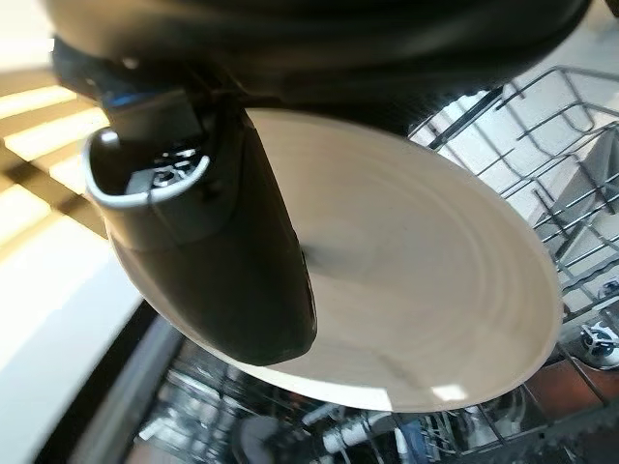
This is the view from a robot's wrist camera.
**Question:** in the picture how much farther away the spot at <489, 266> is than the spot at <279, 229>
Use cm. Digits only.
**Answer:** 3.4

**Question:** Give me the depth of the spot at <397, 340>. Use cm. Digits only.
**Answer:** 17.3

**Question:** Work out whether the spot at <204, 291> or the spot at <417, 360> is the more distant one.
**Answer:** spot at <417, 360>

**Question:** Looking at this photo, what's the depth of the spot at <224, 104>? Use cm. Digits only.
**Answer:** 5.1

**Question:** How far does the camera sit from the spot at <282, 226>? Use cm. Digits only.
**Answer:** 7.0

